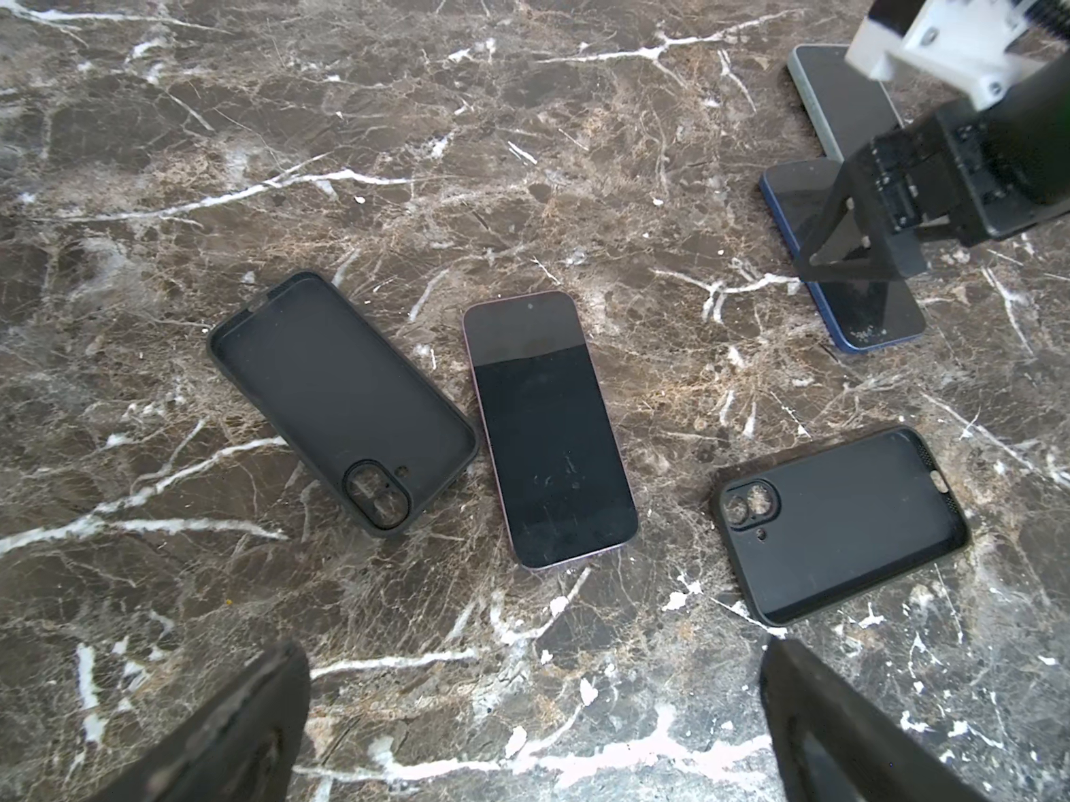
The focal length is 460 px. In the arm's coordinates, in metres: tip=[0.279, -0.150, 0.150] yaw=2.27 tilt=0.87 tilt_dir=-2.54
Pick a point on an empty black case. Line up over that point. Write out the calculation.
Empty black case: pixel (342, 403)
Spot straight below the gripper: (496, 638)
Offset right in the image ≈ -0.089 m
Offset up in the image ≈ 0.112 m
Image right, in the arm's axes = (cos(yaw), sin(yaw)) = (cos(2.27), sin(2.27)) = (-0.644, 0.765)
Image up, in the arm's axes = (-sin(yaw), cos(yaw)) = (-0.765, -0.644)
Move = offset right × image right + offset up × image up = -0.089 × (-0.644, 0.765) + 0.112 × (-0.765, -0.644) = (-0.028, -0.140) m
Target = tip + move = (0.279, -0.150) + (-0.028, -0.140) = (0.251, -0.290) m
Distance to move = √((-0.028)² + (-0.140)²) = 0.143 m
Lined up to begin with (within 0.02 m)? 0.143 ≥ 0.02, so no
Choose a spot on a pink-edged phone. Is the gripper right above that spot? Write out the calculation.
Pink-edged phone: pixel (552, 430)
Spot straight below the gripper: (496, 638)
Offset right in the image ≈ 0.027 m
Offset up in the image ≈ 0.099 m
Image right, in the arm's axes = (cos(yaw), sin(yaw)) = (cos(2.27), sin(2.27)) = (-0.644, 0.765)
Image up, in the arm's axes = (-sin(yaw), cos(yaw)) = (-0.765, -0.644)
Move = offset right × image right + offset up × image up = 0.027 × (-0.644, 0.765) + 0.099 × (-0.765, -0.644) = (-0.093, -0.043) m
Target = tip + move = (0.279, -0.150) + (-0.093, -0.043) = (0.186, -0.193) m
Distance to move = √((-0.093)² + (-0.043)²) = 0.102 m
Lined up (within 0.02 m)? 0.102 ≥ 0.02, so no
